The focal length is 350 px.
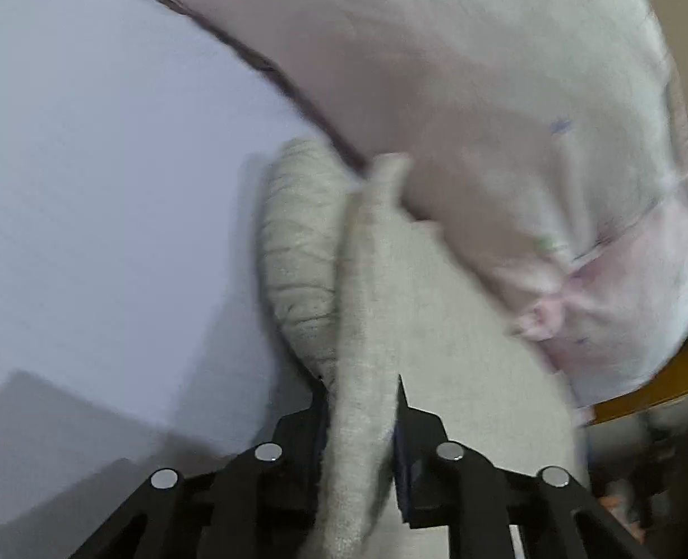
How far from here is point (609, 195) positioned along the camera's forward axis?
10.61 inches

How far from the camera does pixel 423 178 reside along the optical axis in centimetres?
24.8

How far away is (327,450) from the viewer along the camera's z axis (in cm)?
8.1

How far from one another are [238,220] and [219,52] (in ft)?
0.39

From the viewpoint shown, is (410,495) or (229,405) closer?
(410,495)

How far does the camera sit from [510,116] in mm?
204

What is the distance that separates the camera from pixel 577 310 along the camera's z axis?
39.9 cm

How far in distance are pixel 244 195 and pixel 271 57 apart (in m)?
0.12

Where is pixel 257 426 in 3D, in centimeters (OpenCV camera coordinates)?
(-2.8, 4.6, 10.0)

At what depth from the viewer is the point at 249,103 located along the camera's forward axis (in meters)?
0.16

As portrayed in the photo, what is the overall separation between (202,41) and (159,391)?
0.19 meters

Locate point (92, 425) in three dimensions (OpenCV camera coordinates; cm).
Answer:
(-6.3, 3.4, 6.3)

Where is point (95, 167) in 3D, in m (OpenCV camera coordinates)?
(-0.083, -0.039, 0.090)

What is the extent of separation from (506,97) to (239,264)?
0.664 ft

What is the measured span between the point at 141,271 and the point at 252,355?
0.150 feet

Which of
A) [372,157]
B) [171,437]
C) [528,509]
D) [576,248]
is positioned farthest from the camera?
[576,248]

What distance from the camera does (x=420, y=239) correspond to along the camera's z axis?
24.5cm

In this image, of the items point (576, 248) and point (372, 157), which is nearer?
point (372, 157)

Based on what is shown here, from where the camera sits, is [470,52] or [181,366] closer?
[181,366]

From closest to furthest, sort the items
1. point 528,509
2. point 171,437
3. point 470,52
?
point 528,509 < point 171,437 < point 470,52

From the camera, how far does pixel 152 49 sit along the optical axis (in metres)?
0.13

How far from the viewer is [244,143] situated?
15.0cm
